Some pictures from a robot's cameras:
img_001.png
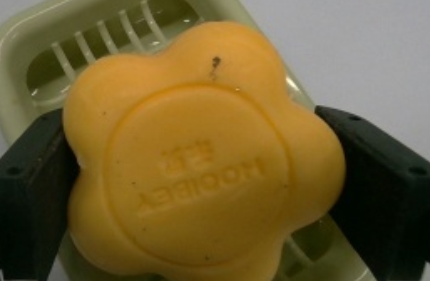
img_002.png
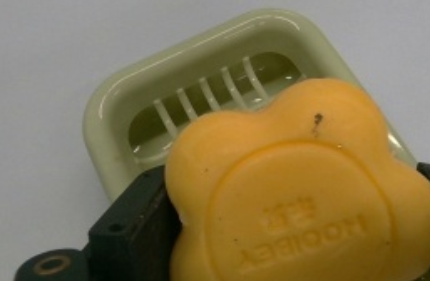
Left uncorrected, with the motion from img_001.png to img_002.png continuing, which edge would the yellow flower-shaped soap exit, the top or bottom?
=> bottom
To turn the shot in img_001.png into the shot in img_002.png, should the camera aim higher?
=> yes
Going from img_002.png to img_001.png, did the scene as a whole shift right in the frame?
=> no
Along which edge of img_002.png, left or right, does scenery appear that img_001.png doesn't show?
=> left
